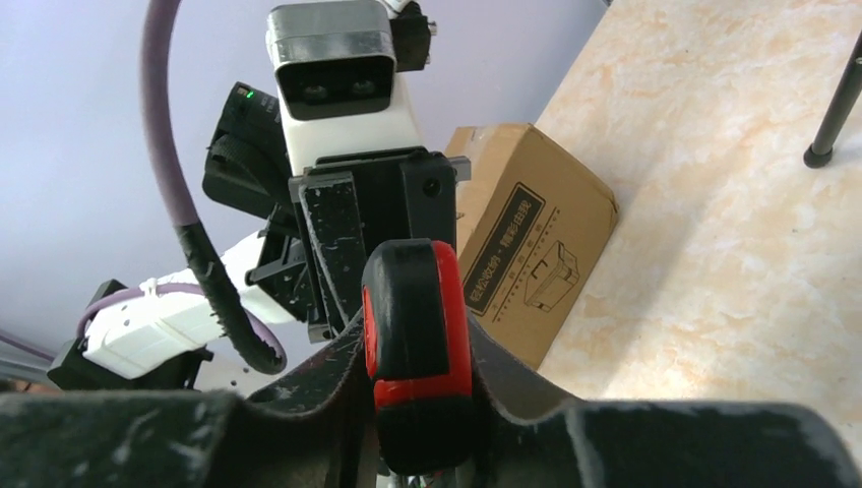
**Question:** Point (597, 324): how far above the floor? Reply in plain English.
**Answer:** It's 0.0 centimeters up.

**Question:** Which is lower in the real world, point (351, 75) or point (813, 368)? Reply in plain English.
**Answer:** Point (813, 368) is lower.

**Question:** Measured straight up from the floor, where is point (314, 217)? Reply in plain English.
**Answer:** It's 38.1 centimeters up.

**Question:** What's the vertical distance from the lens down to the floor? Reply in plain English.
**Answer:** It's 42.3 centimeters up.

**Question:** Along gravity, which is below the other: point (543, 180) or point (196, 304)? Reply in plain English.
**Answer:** Point (543, 180) is lower.

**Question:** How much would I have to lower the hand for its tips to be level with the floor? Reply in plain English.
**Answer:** The tips are 34.6 centimeters up.

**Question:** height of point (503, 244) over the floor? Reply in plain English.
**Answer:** Its height is 14.2 centimeters.

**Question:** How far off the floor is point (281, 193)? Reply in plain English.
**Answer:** It's 38.0 centimeters up.

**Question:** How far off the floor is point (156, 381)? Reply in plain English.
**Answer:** It's 37.4 centimeters up.

